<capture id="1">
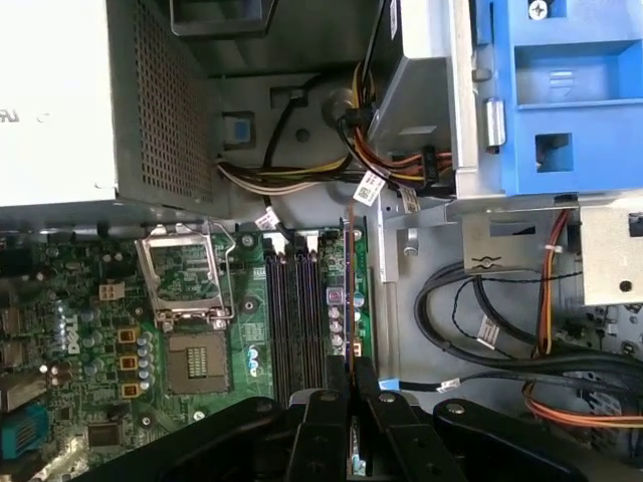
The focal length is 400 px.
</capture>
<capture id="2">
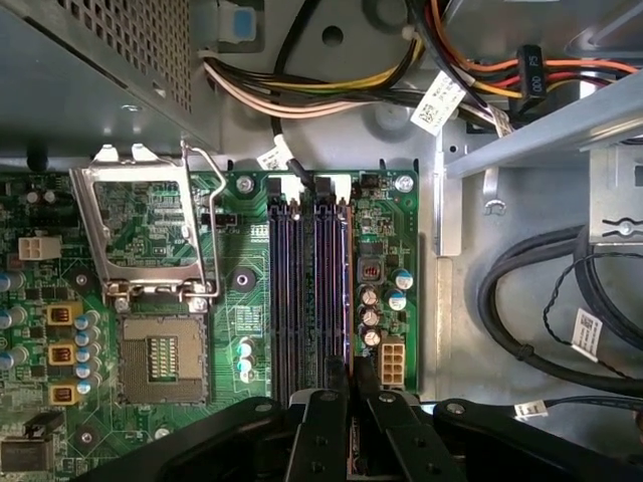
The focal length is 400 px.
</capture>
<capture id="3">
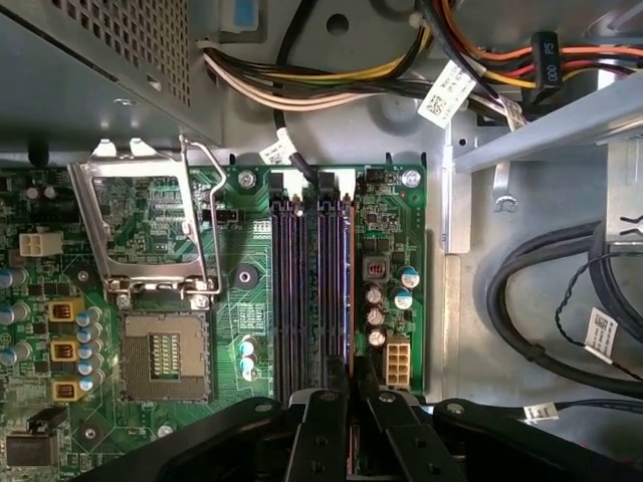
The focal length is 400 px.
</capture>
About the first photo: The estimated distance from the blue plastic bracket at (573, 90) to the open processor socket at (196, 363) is twenty-five centimetres.
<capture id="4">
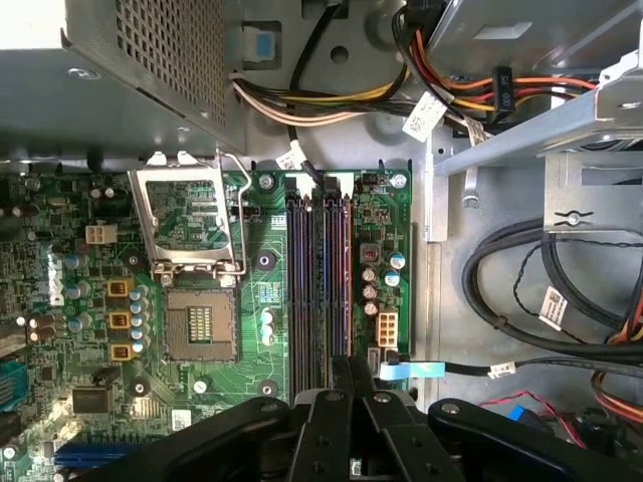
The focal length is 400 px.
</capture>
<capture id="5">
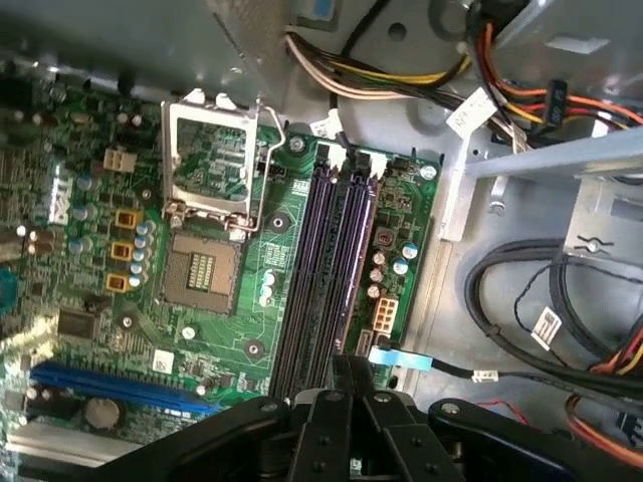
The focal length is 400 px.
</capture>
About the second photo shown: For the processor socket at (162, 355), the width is four centimetres.
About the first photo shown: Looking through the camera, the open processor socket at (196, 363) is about twenty-seven centimetres away.
